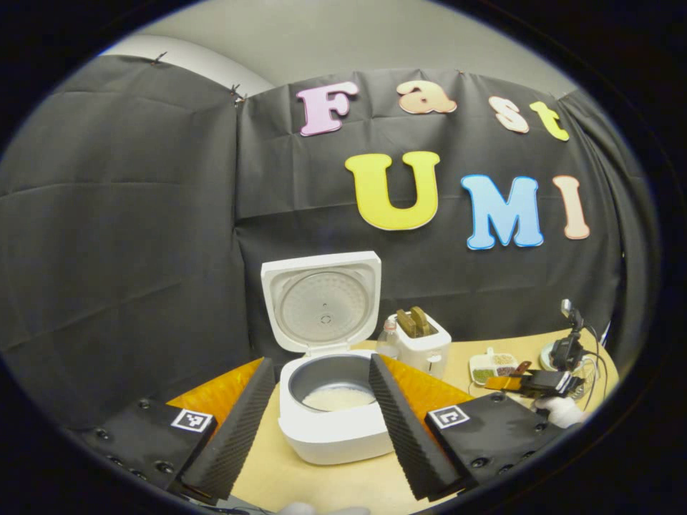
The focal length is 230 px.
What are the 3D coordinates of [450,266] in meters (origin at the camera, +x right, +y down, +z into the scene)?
(0.398, 0.036, 0.782)

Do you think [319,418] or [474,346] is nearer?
[319,418]

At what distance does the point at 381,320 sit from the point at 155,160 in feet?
3.606

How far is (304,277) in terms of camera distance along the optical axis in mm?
461

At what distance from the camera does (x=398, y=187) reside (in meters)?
0.811

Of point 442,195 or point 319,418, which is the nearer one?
point 319,418

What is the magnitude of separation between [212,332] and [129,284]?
41.0cm

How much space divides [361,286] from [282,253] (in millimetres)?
543

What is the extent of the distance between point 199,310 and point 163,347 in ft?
0.740

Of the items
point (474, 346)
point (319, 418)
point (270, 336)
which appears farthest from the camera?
point (270, 336)

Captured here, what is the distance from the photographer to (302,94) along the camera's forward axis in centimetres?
83.3

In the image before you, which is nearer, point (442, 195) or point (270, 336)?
point (442, 195)

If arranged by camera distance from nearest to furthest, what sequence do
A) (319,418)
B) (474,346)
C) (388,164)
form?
(319,418), (474,346), (388,164)

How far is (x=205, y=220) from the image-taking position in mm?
778

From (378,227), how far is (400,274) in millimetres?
212

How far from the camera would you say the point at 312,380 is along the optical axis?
0.487 m

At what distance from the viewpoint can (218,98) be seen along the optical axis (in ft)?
2.522

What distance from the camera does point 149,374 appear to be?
44.0 centimetres

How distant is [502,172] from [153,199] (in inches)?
49.69

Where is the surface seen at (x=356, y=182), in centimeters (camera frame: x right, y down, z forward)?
(5.3, -32.2, 82.7)

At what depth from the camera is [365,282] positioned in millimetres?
493

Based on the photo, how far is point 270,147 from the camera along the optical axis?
2.952 feet

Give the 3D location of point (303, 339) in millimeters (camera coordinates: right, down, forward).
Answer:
(-94, 230, 524)
